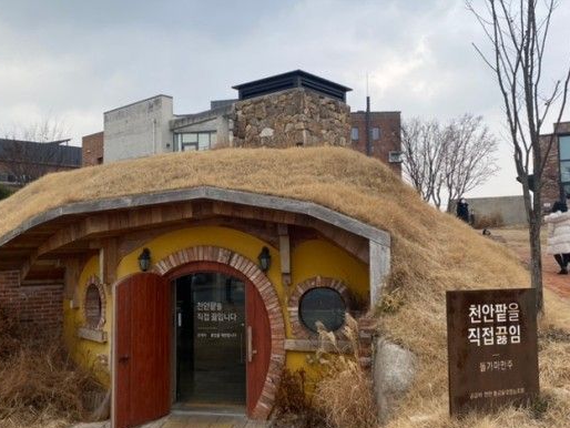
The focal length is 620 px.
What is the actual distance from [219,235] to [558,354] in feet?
14.9

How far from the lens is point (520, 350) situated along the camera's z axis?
565 cm

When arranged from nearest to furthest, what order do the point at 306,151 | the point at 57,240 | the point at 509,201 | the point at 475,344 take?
the point at 475,344 < the point at 57,240 < the point at 306,151 < the point at 509,201

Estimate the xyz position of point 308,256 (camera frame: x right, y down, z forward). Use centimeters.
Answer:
(32, 58, 858)

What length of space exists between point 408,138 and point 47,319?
26.5m

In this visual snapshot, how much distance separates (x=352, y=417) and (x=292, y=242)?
8.90ft

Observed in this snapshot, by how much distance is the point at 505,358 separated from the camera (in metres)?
5.58

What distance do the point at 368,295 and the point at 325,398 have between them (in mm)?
1688

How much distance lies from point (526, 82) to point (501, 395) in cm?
414

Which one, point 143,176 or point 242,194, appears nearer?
point 242,194

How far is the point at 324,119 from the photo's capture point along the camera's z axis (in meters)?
17.9

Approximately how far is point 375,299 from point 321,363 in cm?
126

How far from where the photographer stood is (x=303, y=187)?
8782 mm

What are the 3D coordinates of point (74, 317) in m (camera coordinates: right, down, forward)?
(-3.52, 1.74, 10.22)

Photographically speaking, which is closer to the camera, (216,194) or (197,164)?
(216,194)

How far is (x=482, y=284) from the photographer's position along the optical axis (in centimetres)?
826

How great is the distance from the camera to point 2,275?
10192 millimetres

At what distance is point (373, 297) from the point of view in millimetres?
7498

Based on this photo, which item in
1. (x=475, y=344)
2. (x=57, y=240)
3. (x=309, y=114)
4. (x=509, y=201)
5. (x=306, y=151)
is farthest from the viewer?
(x=509, y=201)

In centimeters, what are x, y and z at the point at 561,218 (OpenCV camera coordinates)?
(548, 10, 1288)

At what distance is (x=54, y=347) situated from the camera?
9693mm

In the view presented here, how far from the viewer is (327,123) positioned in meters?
18.0

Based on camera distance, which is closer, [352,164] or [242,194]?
[242,194]
